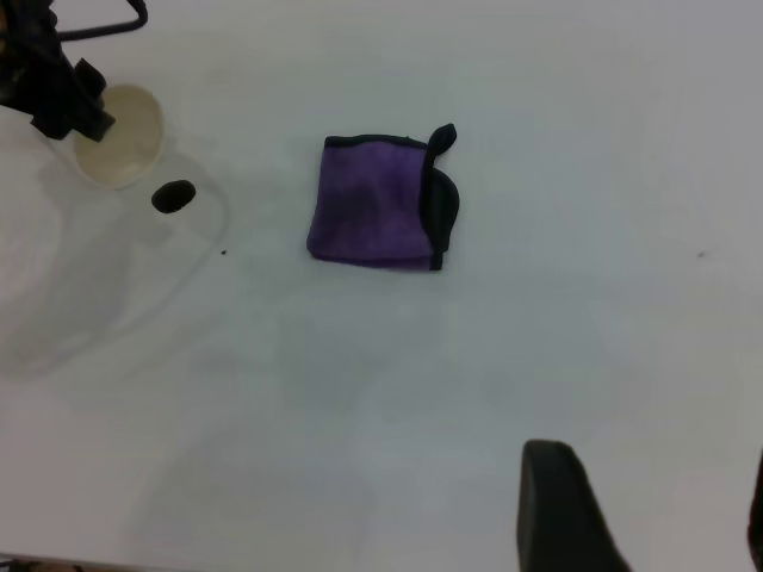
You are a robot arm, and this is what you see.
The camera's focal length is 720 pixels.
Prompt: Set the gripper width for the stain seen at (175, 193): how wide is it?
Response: 3.5cm

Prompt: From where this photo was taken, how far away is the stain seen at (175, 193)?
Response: 61.5cm

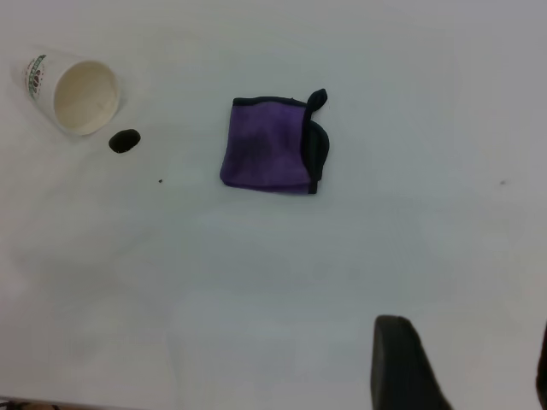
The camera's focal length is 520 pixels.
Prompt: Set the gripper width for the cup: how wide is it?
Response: 11.1cm

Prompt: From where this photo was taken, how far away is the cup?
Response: 62.6cm

